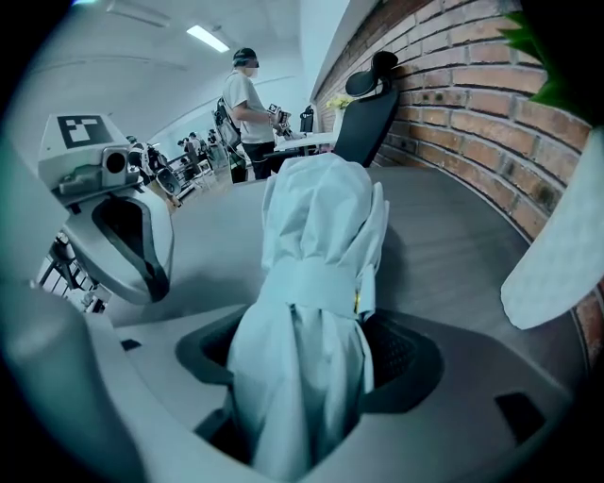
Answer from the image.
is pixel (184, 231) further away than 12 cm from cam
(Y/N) Y
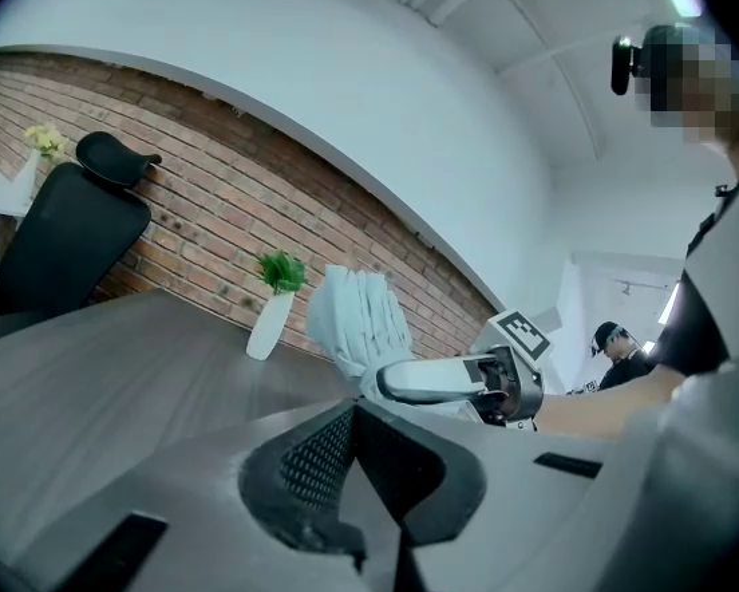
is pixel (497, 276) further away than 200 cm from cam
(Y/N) N
